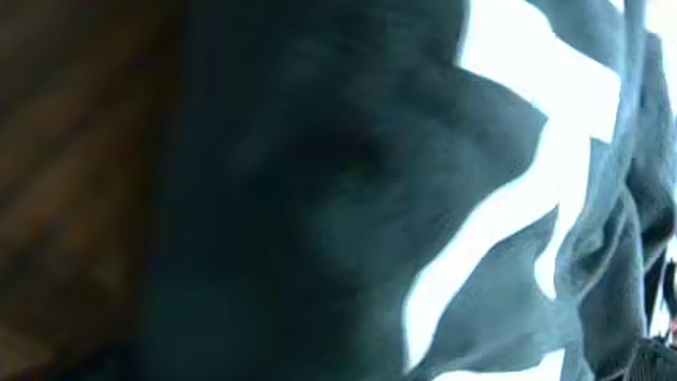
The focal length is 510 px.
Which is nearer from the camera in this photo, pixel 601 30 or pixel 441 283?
pixel 441 283

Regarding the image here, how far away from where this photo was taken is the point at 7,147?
82 mm

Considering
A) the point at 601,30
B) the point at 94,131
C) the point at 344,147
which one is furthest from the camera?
the point at 601,30

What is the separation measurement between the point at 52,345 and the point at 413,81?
7.2 centimetres

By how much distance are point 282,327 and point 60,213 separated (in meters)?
0.043

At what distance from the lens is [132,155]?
0.095 m

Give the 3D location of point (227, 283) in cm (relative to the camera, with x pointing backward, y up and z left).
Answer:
(-7.4, -1.3, 1.6)

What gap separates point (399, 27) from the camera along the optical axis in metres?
0.069

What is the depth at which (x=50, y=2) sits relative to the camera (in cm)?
8.5

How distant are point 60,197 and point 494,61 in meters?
0.074

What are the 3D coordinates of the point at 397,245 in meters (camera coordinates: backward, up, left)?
(-0.072, -0.008, -0.009)

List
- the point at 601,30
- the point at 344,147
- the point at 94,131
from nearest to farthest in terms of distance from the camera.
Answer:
the point at 344,147
the point at 94,131
the point at 601,30

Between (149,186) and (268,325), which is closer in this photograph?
(268,325)

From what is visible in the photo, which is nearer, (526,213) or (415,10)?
(415,10)

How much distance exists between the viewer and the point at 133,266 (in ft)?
0.314

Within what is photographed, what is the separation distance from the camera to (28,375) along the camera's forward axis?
0.279ft

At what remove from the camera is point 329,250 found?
70 mm

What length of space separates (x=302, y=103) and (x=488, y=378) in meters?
0.065

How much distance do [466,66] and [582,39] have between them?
0.046 m

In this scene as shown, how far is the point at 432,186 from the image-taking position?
0.074 metres

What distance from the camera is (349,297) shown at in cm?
7.0

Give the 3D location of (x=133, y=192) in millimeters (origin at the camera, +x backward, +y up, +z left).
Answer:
(-95, 0, 37)

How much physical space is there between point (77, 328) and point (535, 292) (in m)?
0.087
